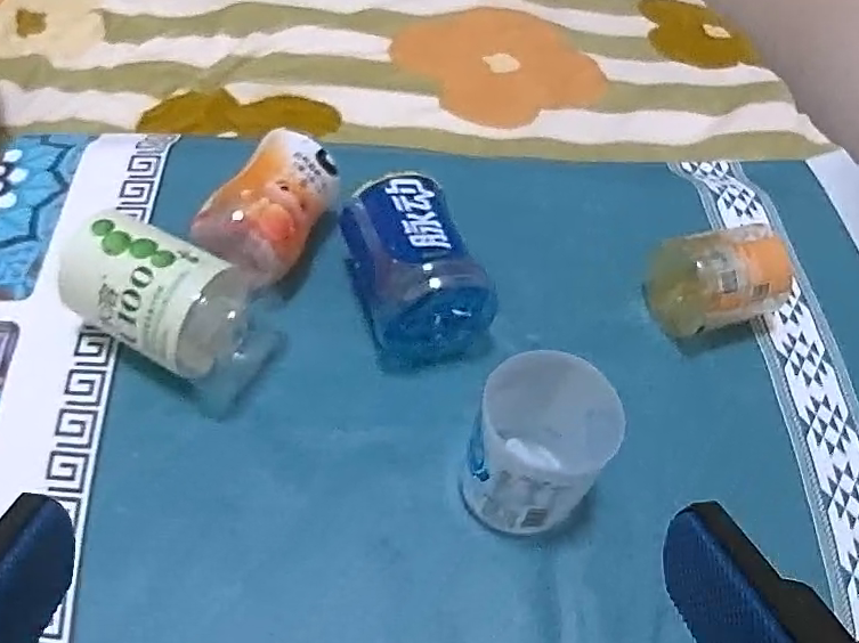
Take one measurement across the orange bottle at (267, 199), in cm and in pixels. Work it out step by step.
True size ≈ 5.4 cm
Opposite edges: (231, 178), (315, 228)
Size in pixels = √((315 - 231)² + (228 - 178)²) = 98 px
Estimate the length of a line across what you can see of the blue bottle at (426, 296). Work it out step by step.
True size ≈ 10.5 cm
Opposite edges: (383, 177), (450, 362)
Size in pixels = √((450 - 383)² + (362 - 177)²) = 197 px
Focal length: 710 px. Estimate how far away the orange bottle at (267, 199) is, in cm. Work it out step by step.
Depth = focal length · true size / size in pixels = 710 · 5.4 / 98 = 39.1 cm
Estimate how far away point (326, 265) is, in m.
0.41
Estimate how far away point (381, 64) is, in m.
0.86
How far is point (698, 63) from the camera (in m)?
0.93
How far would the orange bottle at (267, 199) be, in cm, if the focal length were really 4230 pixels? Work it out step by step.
Depth = focal length · true size / size in pixels = 4230 · 5.4 / 98 = 233.1 cm
